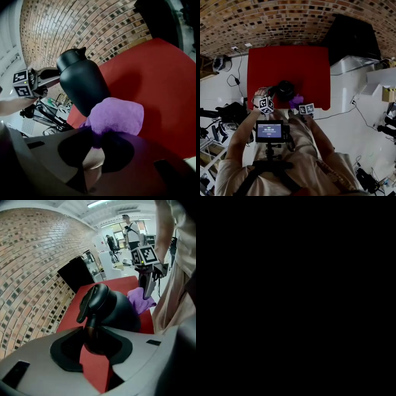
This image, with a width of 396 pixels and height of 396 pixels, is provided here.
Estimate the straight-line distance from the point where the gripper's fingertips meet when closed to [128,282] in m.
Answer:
0.448

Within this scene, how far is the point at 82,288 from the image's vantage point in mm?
641

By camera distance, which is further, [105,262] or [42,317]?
[105,262]

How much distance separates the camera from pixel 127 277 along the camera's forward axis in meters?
0.484

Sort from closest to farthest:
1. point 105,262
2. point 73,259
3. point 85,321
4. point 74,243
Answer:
point 85,321 < point 73,259 < point 74,243 < point 105,262

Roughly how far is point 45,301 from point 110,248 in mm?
4840

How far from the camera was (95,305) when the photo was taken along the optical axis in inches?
4.05

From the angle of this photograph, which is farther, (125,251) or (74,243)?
(125,251)

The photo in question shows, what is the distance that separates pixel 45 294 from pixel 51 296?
73 millimetres

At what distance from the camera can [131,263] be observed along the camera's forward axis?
2203 millimetres

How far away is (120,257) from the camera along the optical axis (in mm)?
2932

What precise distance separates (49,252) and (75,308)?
827 millimetres

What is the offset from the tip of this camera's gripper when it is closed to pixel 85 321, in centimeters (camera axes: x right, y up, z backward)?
(-7.2, -9.9, -23.6)

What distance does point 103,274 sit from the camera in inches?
74.95

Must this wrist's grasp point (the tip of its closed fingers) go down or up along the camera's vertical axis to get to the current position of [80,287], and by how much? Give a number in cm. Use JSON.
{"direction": "up", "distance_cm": 18.3}

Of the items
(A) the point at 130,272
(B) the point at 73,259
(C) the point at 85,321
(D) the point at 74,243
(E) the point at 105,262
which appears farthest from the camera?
(A) the point at 130,272

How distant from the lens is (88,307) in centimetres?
10.1

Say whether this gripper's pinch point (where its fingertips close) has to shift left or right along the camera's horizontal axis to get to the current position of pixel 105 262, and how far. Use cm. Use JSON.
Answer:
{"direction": "right", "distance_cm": 21.5}

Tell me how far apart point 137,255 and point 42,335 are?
0.937m

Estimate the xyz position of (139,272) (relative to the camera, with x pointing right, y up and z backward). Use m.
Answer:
(0.187, 0.110, -0.220)

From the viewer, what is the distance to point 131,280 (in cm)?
44.2

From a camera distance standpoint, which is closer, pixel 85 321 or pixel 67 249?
pixel 85 321

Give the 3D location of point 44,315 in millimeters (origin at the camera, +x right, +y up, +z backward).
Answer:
(-558, -193, -444)

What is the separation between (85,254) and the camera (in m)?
0.529

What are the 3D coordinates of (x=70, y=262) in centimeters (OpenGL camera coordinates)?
(-27.8, 36.9, -49.4)

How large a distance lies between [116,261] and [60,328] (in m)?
2.893

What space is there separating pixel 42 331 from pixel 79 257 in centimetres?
84.7
